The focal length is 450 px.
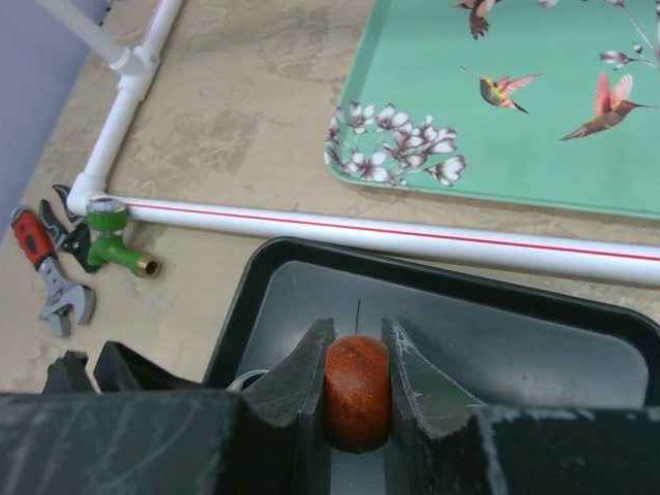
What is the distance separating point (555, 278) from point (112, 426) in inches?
12.94

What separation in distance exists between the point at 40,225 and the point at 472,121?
1.860 feet

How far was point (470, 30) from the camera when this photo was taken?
0.42m

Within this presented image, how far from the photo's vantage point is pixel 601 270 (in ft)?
0.94

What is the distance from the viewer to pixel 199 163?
1.755 feet

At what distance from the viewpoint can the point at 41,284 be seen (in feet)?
1.95

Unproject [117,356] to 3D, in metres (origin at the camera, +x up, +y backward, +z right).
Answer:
(-0.061, -0.259, -0.119)

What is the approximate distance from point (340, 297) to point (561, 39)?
0.964 feet

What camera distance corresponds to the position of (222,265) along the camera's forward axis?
46.6 cm

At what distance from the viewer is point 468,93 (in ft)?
1.30

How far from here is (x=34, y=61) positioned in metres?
0.74

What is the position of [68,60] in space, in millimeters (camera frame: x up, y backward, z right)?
(312, -781, -435)

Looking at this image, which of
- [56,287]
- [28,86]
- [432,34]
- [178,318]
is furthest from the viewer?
[28,86]

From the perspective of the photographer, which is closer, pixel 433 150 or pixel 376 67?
pixel 433 150

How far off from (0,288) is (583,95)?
2.395 ft

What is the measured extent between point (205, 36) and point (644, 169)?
54.7 centimetres

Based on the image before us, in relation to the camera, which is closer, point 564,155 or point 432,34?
point 564,155

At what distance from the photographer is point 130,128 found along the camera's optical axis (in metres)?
0.62

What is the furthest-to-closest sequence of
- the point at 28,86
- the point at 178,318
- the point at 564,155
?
the point at 28,86 > the point at 178,318 > the point at 564,155

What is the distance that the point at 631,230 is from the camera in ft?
0.99

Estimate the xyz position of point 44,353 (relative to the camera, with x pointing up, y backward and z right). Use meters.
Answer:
(-0.124, -0.547, -0.334)

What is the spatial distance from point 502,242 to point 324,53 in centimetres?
31.3
